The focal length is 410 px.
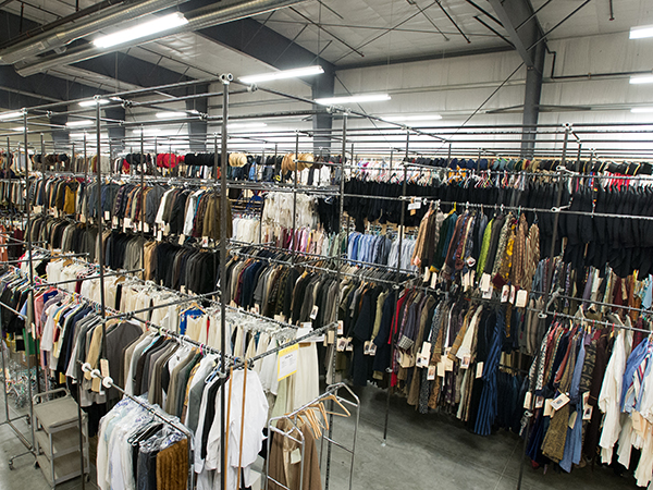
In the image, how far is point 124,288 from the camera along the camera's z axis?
14.7 ft

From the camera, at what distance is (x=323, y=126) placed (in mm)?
13365

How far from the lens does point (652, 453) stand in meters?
3.47

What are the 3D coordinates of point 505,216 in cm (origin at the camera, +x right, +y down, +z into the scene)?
(173, -28, 419)

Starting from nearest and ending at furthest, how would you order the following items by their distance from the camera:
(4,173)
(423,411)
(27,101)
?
(423,411)
(4,173)
(27,101)

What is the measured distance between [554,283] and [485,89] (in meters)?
7.28

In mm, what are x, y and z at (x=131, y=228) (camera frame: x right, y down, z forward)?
(-3114, -268, 6297)

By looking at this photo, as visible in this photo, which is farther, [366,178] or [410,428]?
[366,178]

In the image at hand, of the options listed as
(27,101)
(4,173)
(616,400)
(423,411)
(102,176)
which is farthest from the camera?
(27,101)

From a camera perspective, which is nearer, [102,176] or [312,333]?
[312,333]

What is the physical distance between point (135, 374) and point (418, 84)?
11059 mm

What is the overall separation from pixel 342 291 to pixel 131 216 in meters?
3.46

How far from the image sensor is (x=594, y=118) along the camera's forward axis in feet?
32.8

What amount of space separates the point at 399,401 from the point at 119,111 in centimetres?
1874

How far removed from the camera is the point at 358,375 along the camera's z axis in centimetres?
451

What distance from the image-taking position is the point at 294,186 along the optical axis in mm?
4625

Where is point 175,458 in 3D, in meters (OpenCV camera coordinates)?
(-0.89, 1.26, 2.35)

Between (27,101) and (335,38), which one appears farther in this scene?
(27,101)

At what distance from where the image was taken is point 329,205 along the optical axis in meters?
6.16

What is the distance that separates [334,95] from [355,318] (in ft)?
31.9

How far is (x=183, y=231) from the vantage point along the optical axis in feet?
17.8

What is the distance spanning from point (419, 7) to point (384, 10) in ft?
2.70

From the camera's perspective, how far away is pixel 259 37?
9640 mm
